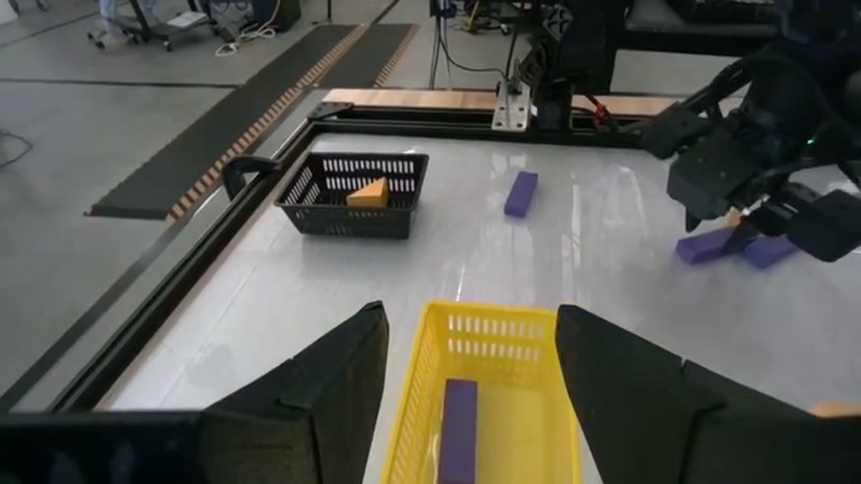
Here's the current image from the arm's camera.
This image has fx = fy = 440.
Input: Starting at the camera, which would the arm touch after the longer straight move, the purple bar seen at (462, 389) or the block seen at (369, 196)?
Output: the block
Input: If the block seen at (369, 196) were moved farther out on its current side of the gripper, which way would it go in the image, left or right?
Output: left
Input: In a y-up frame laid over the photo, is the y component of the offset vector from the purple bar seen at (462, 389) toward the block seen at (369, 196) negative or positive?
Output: positive
